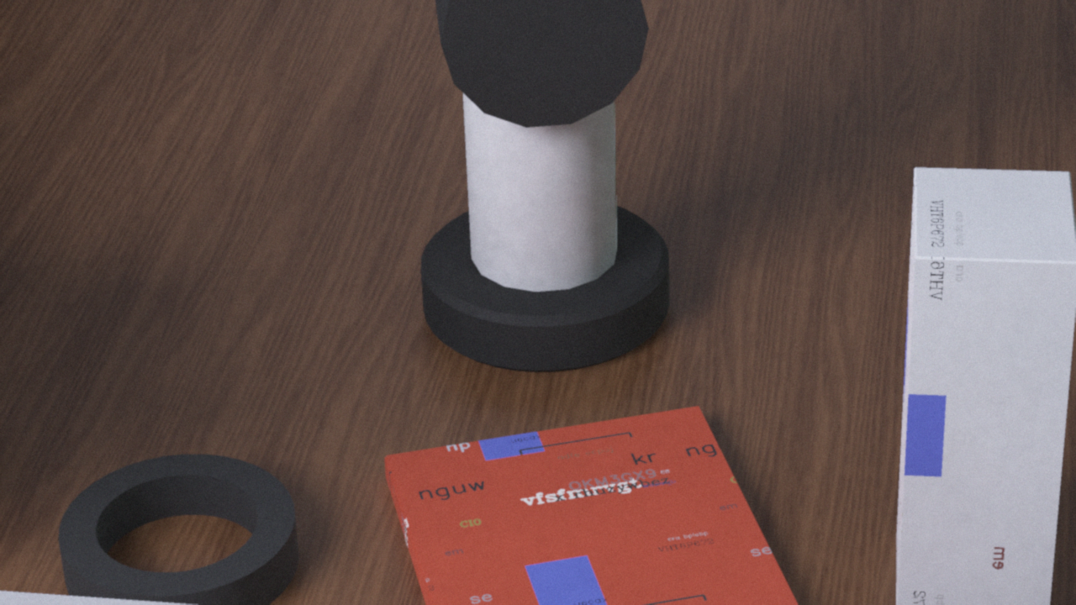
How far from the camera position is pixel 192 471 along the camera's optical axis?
4.333ft

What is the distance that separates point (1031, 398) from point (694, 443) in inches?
9.14

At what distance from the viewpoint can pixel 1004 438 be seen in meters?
1.169

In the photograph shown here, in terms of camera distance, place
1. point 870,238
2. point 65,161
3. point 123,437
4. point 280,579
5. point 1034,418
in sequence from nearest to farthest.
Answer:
1. point 1034,418
2. point 280,579
3. point 123,437
4. point 870,238
5. point 65,161

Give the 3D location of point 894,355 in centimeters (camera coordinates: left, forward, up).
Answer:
(-18.6, 143.1, -2.7)

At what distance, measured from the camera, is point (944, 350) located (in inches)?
45.24

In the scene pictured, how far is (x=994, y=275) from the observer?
1.127m

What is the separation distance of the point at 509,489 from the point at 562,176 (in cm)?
17.3

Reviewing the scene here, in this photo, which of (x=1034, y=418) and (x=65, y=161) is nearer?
(x=1034, y=418)

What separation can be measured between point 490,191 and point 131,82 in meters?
0.393

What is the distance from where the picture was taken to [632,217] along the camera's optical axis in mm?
1489

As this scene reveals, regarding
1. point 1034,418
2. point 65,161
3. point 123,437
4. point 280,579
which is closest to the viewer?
point 1034,418

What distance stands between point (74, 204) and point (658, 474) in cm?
44.4

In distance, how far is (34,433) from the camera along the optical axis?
1.395m

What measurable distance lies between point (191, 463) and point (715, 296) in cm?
31.8

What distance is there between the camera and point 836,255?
151.7cm

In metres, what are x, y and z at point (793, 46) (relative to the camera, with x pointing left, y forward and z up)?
(-0.161, 1.730, 0.162)

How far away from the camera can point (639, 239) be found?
146.9 cm

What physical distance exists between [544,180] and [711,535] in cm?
21.8

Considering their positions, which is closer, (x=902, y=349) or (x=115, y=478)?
(x=115, y=478)

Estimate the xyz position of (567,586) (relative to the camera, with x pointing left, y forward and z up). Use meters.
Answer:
(-0.014, 1.254, -0.130)

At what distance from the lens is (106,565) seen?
1261mm
